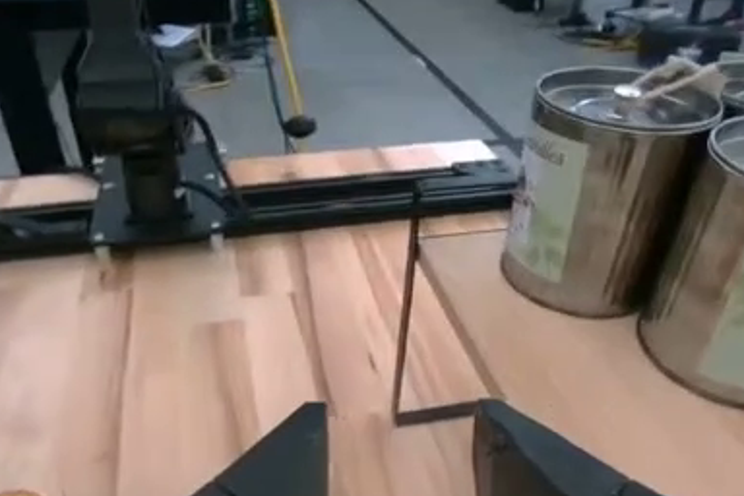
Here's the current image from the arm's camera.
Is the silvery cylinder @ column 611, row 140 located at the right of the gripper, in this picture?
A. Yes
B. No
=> A
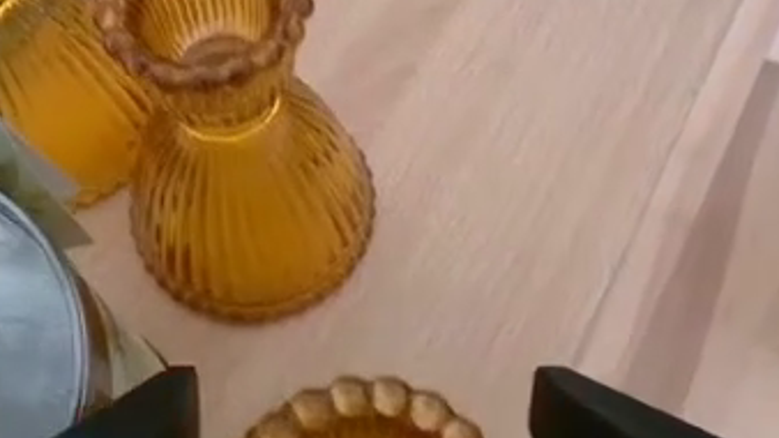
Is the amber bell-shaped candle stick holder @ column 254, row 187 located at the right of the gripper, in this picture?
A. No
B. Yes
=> A
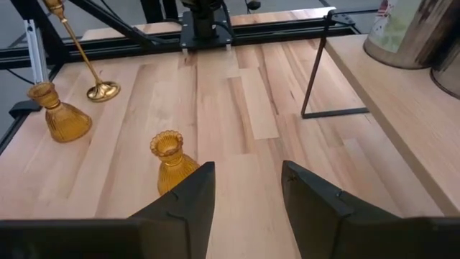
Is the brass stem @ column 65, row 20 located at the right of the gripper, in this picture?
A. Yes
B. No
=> B
